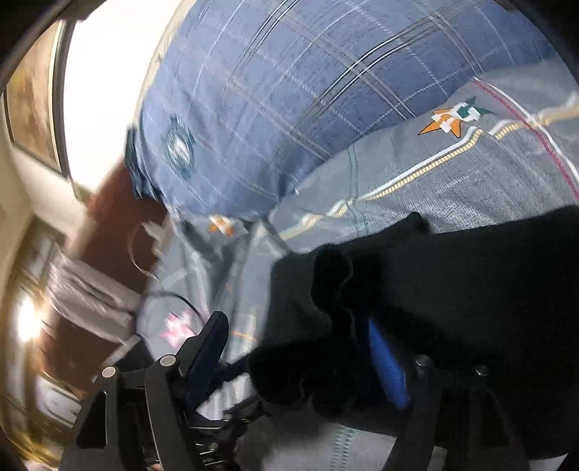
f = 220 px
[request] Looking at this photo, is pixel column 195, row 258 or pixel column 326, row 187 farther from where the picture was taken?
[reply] pixel column 195, row 258
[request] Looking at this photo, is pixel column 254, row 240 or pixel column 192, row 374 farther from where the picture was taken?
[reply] pixel column 254, row 240
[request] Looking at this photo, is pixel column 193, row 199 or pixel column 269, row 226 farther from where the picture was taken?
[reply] pixel column 193, row 199
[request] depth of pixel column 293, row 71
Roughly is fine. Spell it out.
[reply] twenty-five centimetres
